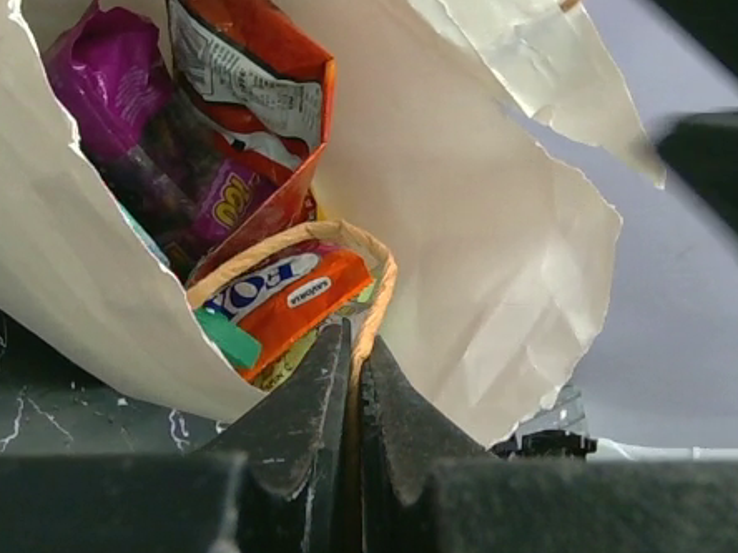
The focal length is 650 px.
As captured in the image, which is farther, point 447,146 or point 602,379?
point 602,379

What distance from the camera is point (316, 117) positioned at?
329mm

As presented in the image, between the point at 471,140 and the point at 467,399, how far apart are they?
0.442 feet

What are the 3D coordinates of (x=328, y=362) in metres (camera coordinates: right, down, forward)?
(-0.007, 0.015, 0.116)

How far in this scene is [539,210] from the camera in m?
0.34

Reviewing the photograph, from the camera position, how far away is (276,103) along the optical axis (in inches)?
13.14

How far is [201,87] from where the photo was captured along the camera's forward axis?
0.35 meters

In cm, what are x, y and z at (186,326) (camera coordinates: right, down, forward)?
(-6.2, 1.7, 22.3)

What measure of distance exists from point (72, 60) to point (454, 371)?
0.24m

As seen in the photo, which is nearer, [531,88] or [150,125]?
[531,88]

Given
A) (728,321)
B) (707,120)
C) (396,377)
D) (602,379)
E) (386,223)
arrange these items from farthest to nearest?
(602,379), (728,321), (386,223), (707,120), (396,377)

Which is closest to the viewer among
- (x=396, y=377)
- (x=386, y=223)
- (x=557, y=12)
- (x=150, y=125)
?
(x=396, y=377)

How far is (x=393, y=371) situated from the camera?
112 millimetres

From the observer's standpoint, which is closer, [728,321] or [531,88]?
[531,88]

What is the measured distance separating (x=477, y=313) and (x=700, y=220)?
1.815ft

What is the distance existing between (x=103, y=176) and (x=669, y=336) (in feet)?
2.33

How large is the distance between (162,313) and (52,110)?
75 mm

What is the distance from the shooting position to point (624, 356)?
85.0cm

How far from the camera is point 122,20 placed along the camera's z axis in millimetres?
320

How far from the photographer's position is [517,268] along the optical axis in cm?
33.9

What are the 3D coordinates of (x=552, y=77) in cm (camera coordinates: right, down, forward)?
(8.6, -9.3, 30.2)

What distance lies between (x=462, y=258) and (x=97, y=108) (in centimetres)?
20.2

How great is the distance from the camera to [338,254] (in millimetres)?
317
